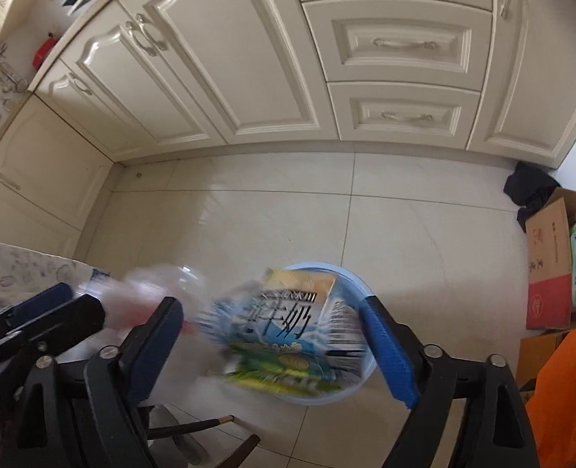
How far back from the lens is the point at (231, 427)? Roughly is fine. It's roughly 573 mm from the lens.
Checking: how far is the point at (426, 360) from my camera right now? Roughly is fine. Looks like 69 mm.
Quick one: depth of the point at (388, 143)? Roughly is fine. It's about 735 mm away.
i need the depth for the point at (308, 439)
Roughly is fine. Approximately 515 mm.
